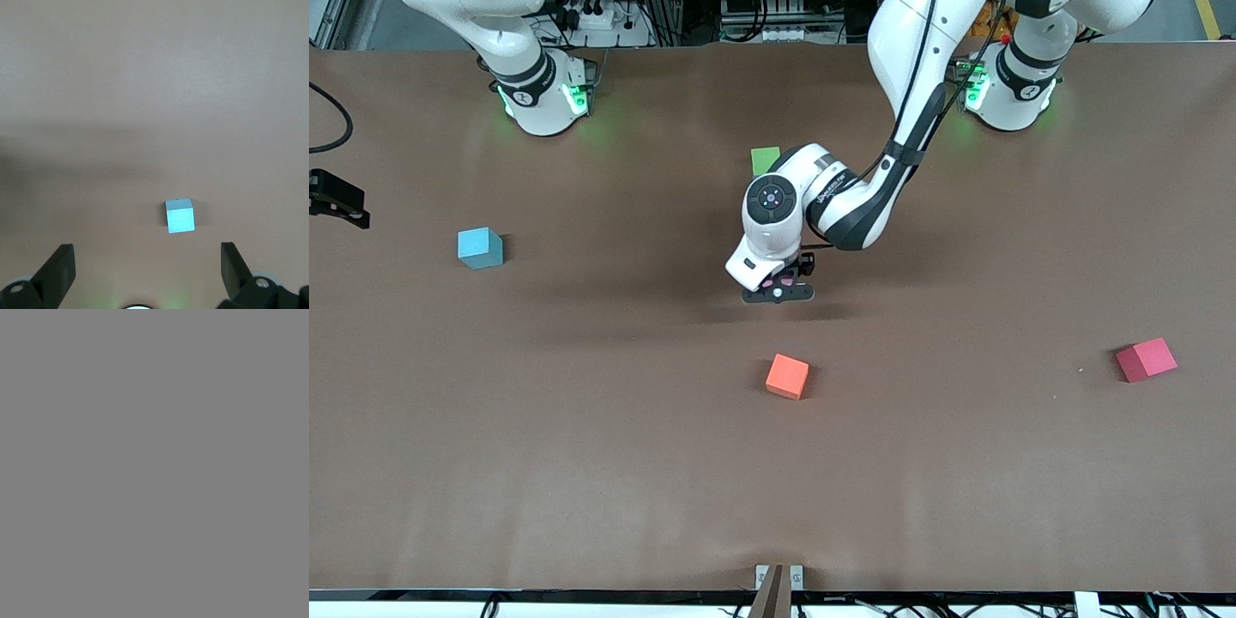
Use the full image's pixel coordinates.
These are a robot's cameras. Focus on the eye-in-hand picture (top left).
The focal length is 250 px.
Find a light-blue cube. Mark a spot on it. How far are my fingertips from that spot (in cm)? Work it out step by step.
Where the fingertips would meet: at (148, 246), depth ≈ 16.4 cm
Light-blue cube: at (179, 215), depth ≈ 58.5 cm
Forward = object depth − fingertip depth = 58.5 − 16.4 = 42.1 cm
Right of the fingertips ≈ 4.5 cm
Down from the fingertips ≈ 8.2 cm
Straight-line distance = √(forward² + right² + down²) = √(42.1² + 4.5² + 8.2²) = 43.1 cm
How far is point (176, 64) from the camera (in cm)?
55.7
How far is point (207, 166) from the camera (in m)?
0.614
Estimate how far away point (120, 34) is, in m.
0.539
